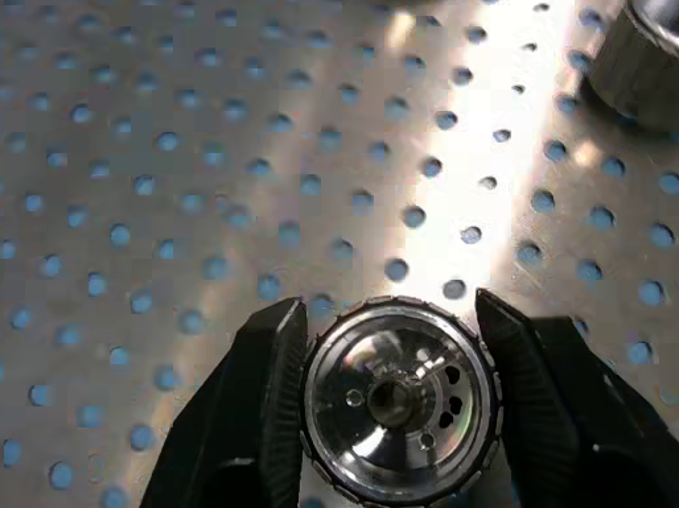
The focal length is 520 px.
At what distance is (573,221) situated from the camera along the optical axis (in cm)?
13.6

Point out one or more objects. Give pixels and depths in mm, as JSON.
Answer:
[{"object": "roller", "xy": [400, 401], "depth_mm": 96}]

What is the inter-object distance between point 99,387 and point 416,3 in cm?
14.4

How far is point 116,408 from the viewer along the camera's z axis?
0.14 meters

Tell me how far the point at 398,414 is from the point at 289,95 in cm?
10.1

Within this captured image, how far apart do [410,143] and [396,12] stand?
0.04 m

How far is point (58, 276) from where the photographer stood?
147 mm

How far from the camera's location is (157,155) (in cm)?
15.5

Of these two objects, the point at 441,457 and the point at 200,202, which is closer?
the point at 441,457

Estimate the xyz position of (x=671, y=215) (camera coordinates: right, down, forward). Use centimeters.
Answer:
(8.6, -1.0, 13.4)

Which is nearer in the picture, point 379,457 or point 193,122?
point 379,457

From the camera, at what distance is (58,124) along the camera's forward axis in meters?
0.16

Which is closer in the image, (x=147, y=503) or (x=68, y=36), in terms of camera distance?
(x=147, y=503)

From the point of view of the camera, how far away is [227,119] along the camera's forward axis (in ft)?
0.51

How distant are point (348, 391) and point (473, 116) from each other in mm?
89

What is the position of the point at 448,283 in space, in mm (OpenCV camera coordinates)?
(28, 7, 134)

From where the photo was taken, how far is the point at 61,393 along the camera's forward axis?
138 millimetres

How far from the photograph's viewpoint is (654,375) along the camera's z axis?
123 mm
